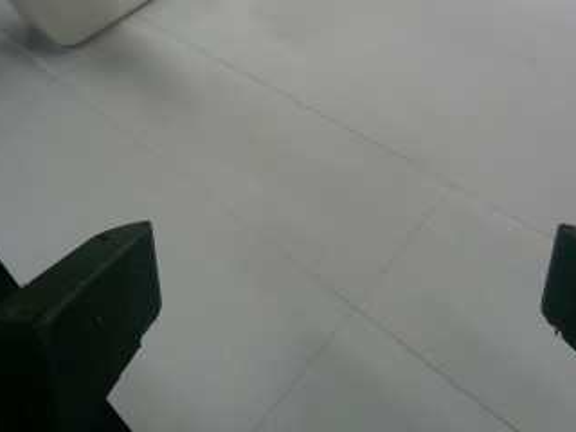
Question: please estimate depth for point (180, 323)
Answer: 0.207 metres.

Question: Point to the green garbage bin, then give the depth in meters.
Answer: No green garbage bin in view.

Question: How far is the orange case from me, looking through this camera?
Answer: Not in the image.

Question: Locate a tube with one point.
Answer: Not found.

